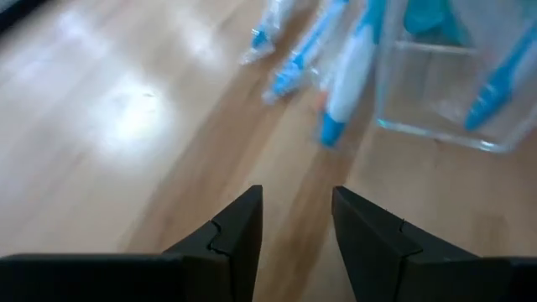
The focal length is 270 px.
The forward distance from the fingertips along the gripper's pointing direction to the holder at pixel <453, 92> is 3.7 cm.
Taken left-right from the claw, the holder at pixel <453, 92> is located 7.9 cm to the right.
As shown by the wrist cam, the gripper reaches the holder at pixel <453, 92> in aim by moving up.
